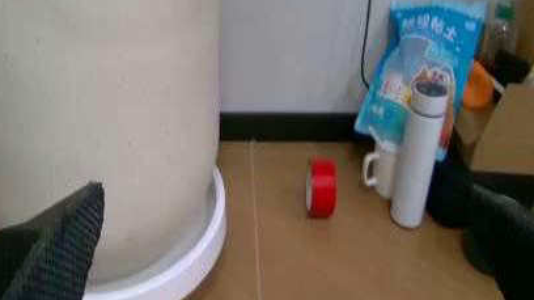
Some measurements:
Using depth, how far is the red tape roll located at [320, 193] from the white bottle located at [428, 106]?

23.6 centimeters

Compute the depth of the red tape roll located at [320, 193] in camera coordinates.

86.0 centimeters

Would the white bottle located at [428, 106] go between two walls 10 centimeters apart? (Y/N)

Y

